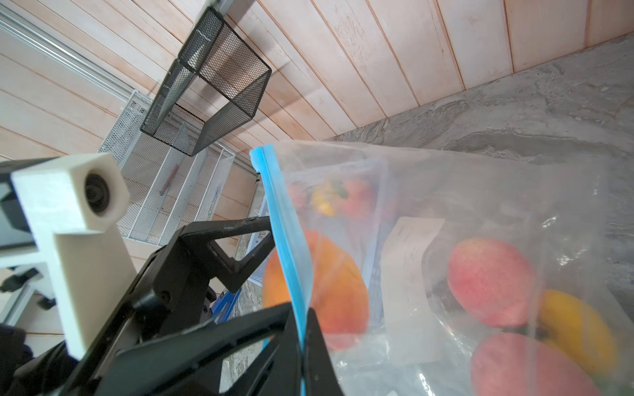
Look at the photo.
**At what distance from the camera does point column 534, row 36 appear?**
31.5 cm

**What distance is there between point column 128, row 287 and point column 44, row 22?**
78.3 cm

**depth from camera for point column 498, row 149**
33.1 cm

